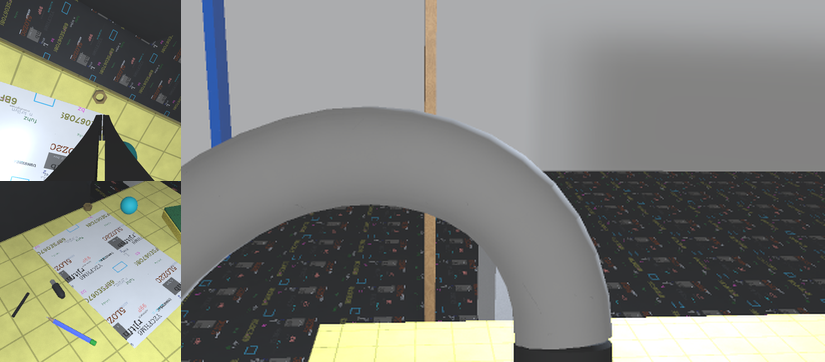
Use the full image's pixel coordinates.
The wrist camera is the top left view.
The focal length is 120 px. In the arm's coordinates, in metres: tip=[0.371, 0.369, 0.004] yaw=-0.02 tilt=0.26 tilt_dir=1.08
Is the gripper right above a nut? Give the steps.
Nut: at (100, 100)
Going straight down, the gripper lands at: (98, 97)
Gap right in the image: about 0.004 m
Gap up in the image: about -0.003 m
Image right, in the arm's axes = (cos(yaw), sin(yaw)) = (cos(-0.02), sin(-0.02)) = (1.000, -0.020)
Image up, in the arm's axes = (-sin(yaw), cos(yaw)) = (0.020, 1.000)
Move = gap right * image right + gap up * image up = 0.004 * (1.000, -0.020) + (-0.003) * (0.020, 1.000) = (0.004, -0.003) m
Goal = tip + move = (0.371, 0.369) + (0.004, -0.003) = (0.375, 0.366) m
Length of the move = sqrt(0.004^2 + (-0.003)^2) = 0.005 m
Lined up (within 0.02 m)? 0.005 < 0.02, so yes
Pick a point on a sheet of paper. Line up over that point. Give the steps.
Sheet of paper: at (28, 132)
Going straight down, the gripper lands at: (98, 97)
Gap right in the image: about -0.109 m
Gap up in the image: about -0.054 m
Image right, in the arm's axes = (cos(yaw), sin(yaw)) = (cos(-0.02), sin(-0.02)) = (1.000, -0.020)
Image up, in the arm's axes = (-sin(yaw), cos(yaw)) = (0.020, 1.000)
Move = gap right * image right + gap up * image up = -0.109 * (1.000, -0.020) + (-0.054) * (0.020, 1.000) = (-0.110, -0.052) m
Goal = tip + move = (0.371, 0.369) + (-0.110, -0.052) = (0.261, 0.317) m
Length of the move = sqrt((-0.110)^2 + (-0.052)^2) = 0.122 m
Lined up already (within 0.02 m)? 0.122 >= 0.02, so no
